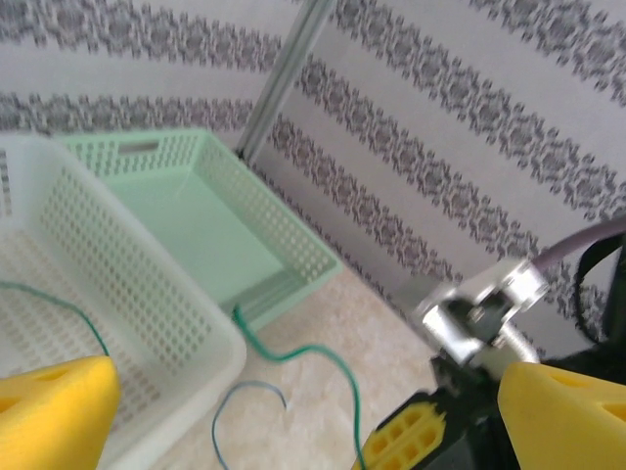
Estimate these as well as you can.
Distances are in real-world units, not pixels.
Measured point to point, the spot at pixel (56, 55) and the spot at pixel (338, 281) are 510 mm apart.
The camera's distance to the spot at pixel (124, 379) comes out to 381 mm.
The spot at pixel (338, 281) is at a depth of 675 mm.
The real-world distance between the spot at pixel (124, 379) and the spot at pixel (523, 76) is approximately 646 mm.
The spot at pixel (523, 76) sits 553 mm from the camera.
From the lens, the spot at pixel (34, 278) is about 406 mm away.
